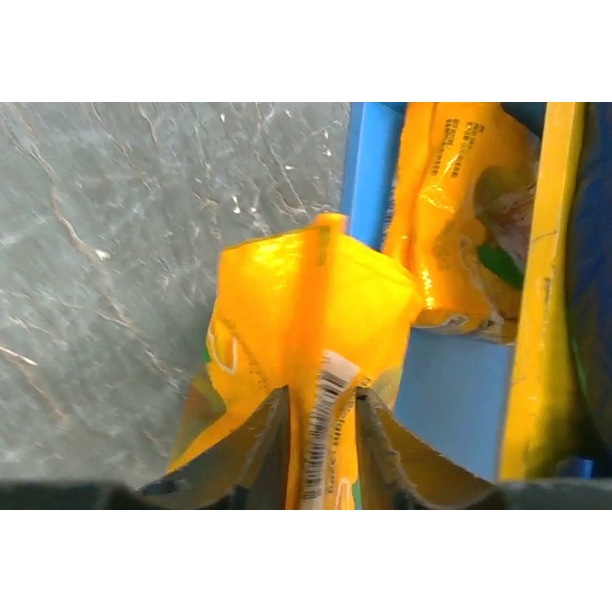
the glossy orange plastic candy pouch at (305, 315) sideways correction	0.5 centimetres to the left.
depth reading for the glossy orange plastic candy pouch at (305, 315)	14.9 centimetres.
